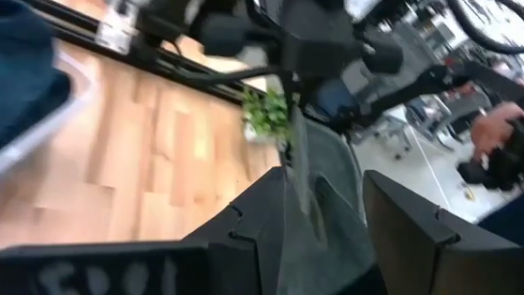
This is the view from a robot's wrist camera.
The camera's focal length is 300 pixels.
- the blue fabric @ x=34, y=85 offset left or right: Left 326 mm.
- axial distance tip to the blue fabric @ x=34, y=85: 253 mm.
